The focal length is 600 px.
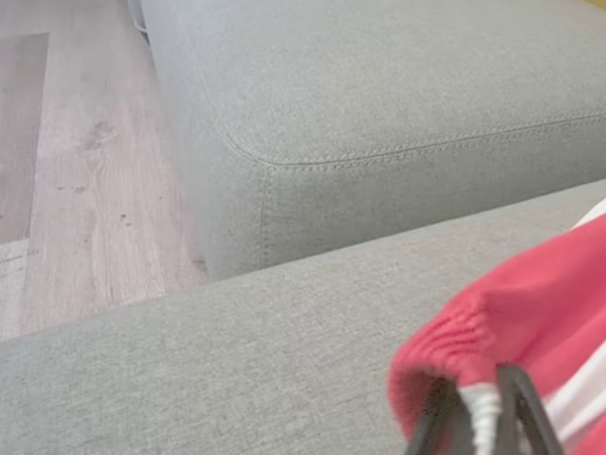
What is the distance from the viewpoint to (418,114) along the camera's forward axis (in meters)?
0.525

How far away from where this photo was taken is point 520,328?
4.33 inches

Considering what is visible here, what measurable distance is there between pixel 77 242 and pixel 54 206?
143 mm

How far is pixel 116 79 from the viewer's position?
170.1 cm

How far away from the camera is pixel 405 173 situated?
1.647 feet

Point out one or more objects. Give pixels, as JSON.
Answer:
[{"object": "gathered waistband", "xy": [445, 347]}]

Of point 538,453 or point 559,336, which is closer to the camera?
point 538,453

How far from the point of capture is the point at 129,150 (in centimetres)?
135.5

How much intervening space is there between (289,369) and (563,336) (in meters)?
0.147

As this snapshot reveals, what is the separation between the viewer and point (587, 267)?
0.390 feet

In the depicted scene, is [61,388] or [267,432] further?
[61,388]

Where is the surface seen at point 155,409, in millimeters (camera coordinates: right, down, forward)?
(-54, 68, 237)

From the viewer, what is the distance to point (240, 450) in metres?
0.207

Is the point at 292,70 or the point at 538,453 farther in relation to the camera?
the point at 292,70

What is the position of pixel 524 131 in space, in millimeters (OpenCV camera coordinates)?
(193, -89, 520)

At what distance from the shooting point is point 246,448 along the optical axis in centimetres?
20.7

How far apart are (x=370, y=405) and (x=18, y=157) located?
1302mm

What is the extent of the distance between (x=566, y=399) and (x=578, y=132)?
19.19 inches
